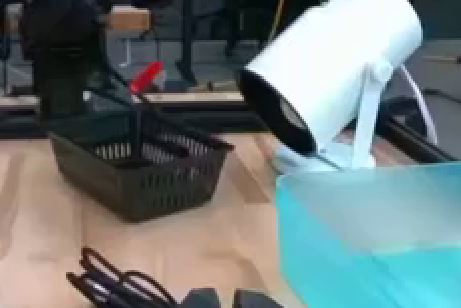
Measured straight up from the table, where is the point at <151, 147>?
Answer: 0.6 inches
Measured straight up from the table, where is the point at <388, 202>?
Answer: 1.6 inches
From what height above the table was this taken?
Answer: 9.4 inches
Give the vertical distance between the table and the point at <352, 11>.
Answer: 5.9 inches
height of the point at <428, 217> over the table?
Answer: 0.9 inches
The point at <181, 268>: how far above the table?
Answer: 0.0 inches
